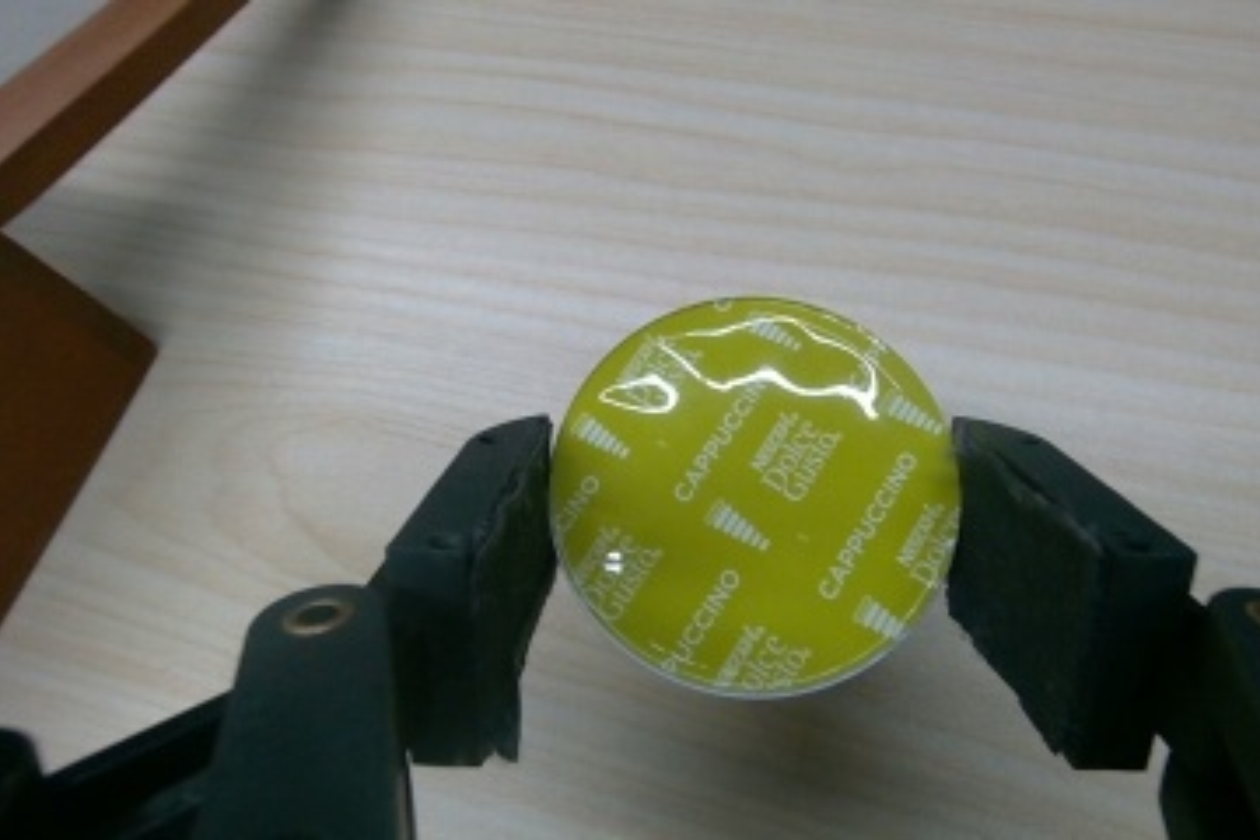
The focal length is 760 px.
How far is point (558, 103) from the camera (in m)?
0.197
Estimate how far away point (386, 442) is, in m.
0.160
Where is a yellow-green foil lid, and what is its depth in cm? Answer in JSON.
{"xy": [757, 495], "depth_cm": 8.3}
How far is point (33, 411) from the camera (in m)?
0.146
